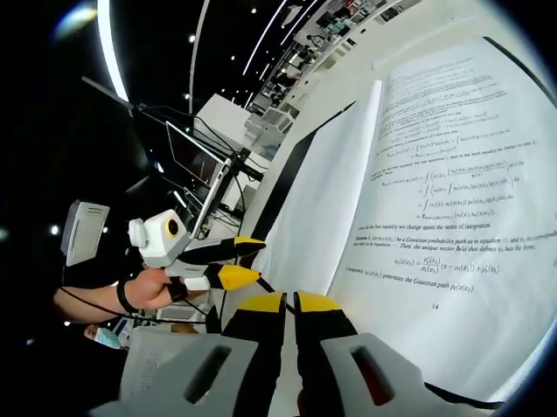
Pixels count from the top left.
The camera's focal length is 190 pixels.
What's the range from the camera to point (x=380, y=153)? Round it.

13 cm

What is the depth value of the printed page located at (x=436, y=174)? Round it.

8 cm

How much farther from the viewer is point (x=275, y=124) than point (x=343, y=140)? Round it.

300 cm

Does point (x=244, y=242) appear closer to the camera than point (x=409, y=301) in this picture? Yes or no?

no

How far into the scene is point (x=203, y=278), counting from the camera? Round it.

20 cm

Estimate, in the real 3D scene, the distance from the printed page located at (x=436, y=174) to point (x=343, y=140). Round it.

16 cm

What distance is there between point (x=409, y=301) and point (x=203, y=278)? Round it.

21 cm

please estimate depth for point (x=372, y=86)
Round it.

20 cm

